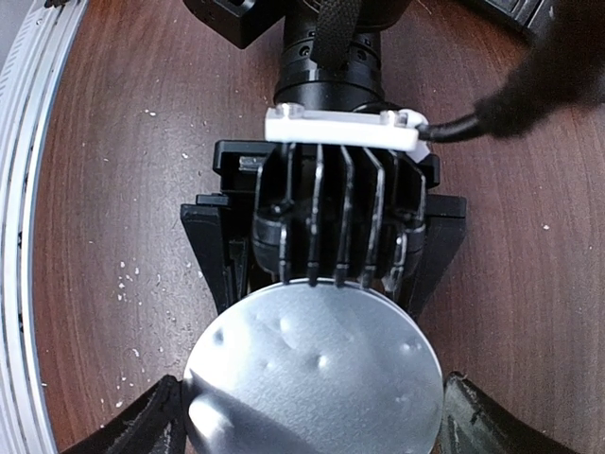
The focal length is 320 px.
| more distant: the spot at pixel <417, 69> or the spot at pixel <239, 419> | spot at pixel <417, 69> |
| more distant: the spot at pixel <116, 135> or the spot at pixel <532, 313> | spot at pixel <116, 135> |
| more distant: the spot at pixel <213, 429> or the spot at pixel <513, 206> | spot at pixel <513, 206> |
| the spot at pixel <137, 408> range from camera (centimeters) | 7 |
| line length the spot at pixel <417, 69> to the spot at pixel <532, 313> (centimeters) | 20 |
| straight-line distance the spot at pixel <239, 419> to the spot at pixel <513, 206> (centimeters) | 21 |
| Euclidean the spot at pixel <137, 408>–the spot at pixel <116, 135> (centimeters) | 22 |
